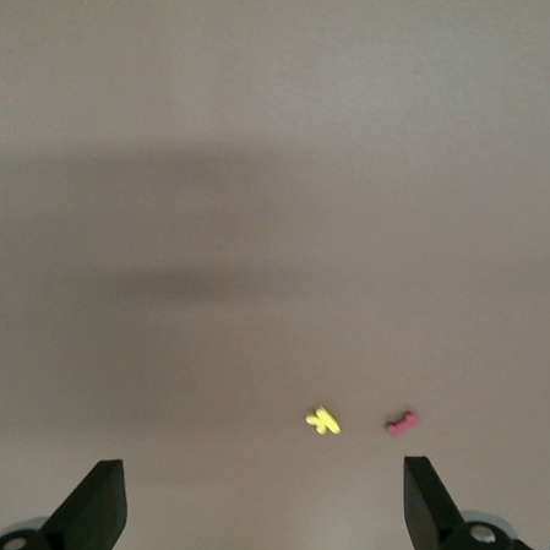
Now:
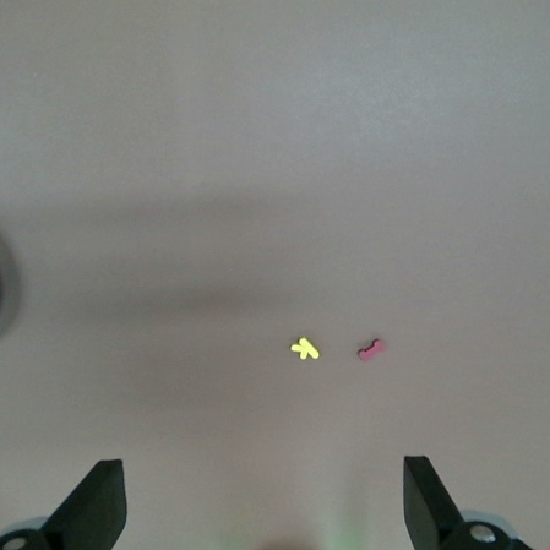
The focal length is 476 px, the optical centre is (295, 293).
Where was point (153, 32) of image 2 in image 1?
[146, 32]
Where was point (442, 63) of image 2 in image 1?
[515, 86]
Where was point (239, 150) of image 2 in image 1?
[252, 186]
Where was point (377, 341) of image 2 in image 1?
[409, 413]
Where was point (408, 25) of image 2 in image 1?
[476, 36]
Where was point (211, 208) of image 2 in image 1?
[214, 256]
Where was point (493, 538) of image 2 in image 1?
on the gripper
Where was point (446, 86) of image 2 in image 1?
[517, 115]
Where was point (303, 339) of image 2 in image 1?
[320, 411]
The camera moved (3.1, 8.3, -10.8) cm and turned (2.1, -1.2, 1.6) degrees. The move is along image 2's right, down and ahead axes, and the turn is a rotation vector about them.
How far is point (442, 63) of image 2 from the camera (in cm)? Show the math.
Match in image 1: (515, 86)
Lens distortion: small
Corrected for the turn = (515, 86) rotated by (-2.1, 1.2, -1.6) degrees = (518, 98)
Parallax in x = 518 - 442 = 76 px
Pixels from centre = 518 - 295 = 223 px
Depth = (focal length * move right - pixels from centre * move ahead) / parallax = (476 * 3.1 - 223 * (-10.8)) / 76 = (1475.6 - (-2408.4)) / 76 = 3884 / 76 = 51.1 cm
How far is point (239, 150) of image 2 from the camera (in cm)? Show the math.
Match in image 1: (252, 186)
Lens distortion: small
Corrected for the turn = (252, 186) rotated by (-2.1, 1.2, -1.6) degrees = (260, 205)
Parallax in y = 205 - 150 = 55 px
Pixels from centre = 205 - 293 = -88 px
Depth = (focal length * move down - pixels from centre * move ahead) / parallax = (476 * 8.3 - (-88) * (-10.8)) / 55 = (3950.8 - 950.4) / 55 = 3000.4 / 55 = 54.6 cm
